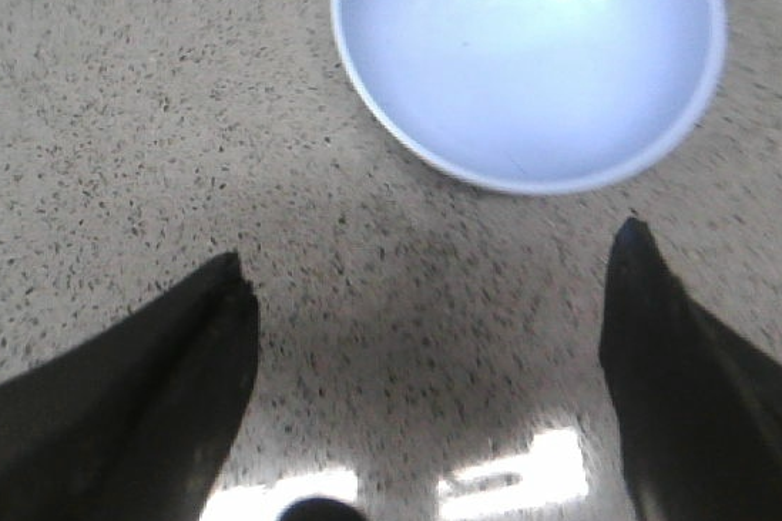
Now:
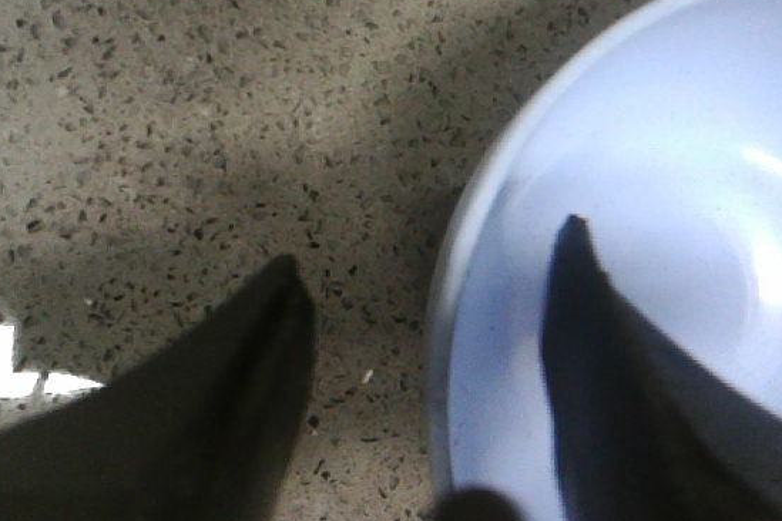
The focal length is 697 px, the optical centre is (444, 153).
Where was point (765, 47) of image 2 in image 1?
out of view
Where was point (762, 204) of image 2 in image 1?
out of view
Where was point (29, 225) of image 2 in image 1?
[181, 57]
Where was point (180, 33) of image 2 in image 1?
out of view
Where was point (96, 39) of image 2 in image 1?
out of view
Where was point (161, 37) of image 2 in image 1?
out of view
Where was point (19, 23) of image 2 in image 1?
out of view
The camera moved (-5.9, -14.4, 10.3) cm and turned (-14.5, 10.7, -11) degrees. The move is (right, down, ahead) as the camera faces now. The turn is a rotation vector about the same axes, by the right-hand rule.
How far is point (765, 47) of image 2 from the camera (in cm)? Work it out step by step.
Same point in image 1: out of view, so can't triangulate
Depth by eye ≈ 13.7 cm
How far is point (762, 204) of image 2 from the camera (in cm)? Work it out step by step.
Same point in image 1: out of view, so can't triangulate
Depth by eye ≈ 16.6 cm
